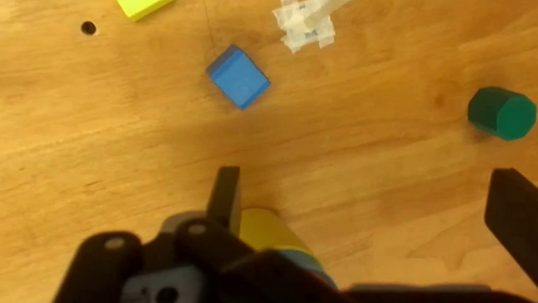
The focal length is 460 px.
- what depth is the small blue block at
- ~12.4 inches
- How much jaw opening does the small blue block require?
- ~1.5 inches
